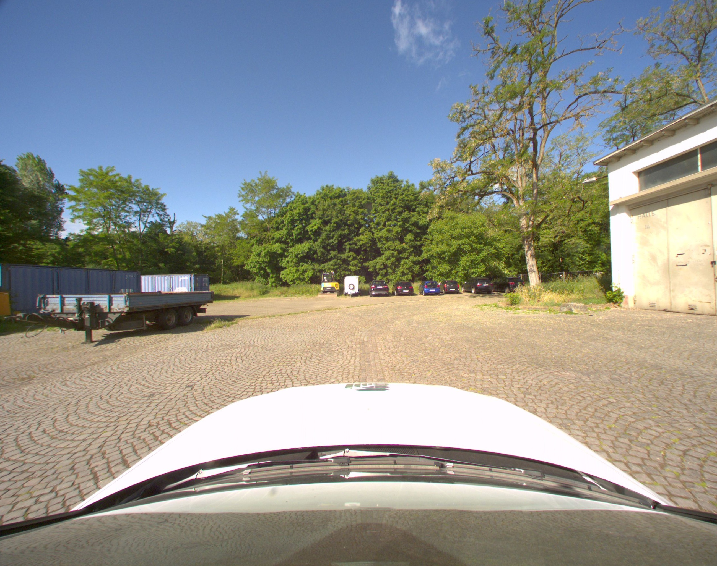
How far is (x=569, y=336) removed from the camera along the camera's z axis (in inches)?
240

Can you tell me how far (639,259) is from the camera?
9404mm

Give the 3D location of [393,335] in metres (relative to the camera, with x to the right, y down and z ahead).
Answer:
(0.83, 1.49, 7.46)

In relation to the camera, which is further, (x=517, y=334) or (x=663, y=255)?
(x=663, y=255)

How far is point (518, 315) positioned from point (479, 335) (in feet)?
14.3

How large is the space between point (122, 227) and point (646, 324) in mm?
44540

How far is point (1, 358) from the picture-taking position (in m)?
6.24

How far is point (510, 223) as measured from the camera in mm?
14046

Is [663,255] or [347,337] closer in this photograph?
[347,337]

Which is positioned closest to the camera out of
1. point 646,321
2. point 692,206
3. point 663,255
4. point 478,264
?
point 646,321

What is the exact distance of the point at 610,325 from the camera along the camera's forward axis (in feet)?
22.9

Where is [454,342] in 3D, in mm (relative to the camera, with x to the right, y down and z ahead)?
(2104, 1409, 6229)

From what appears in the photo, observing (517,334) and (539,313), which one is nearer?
(517,334)

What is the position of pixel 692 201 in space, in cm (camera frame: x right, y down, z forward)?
(961, -231, 783)

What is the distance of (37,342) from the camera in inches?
311

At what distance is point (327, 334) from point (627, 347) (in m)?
6.69

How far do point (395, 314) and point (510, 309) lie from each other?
17.9ft

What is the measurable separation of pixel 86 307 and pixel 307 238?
36302mm

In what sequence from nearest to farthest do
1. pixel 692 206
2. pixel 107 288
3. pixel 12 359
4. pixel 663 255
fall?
pixel 12 359 < pixel 692 206 < pixel 663 255 < pixel 107 288

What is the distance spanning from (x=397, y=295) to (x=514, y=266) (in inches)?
1182

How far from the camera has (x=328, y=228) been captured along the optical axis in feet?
125

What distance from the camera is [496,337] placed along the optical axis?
21.1ft

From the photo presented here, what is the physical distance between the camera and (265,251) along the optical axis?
37.5 m
